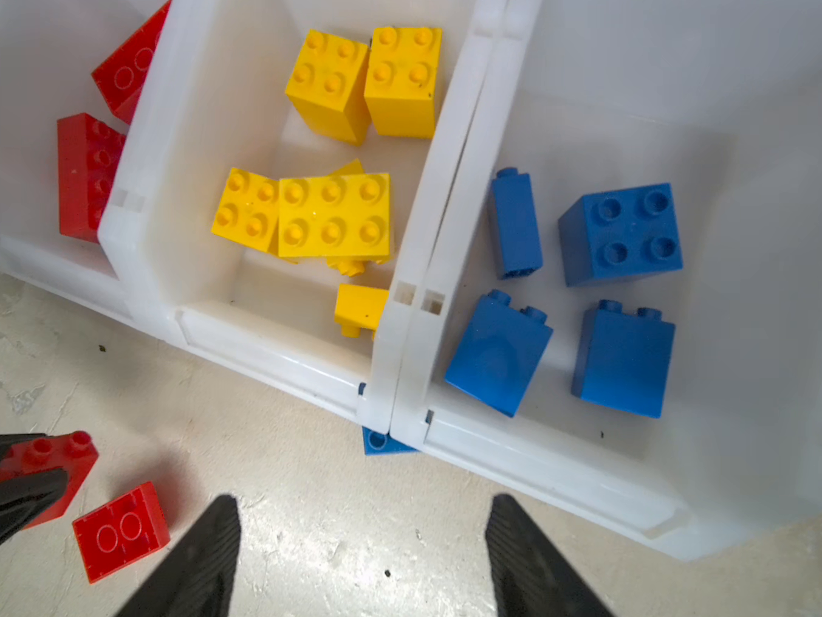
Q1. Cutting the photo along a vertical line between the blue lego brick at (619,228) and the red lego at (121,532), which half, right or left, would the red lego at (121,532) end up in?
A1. Left

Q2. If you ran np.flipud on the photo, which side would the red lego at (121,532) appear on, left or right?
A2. Left

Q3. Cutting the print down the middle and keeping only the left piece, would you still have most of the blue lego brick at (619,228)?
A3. No

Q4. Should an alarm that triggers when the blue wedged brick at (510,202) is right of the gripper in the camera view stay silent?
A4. No

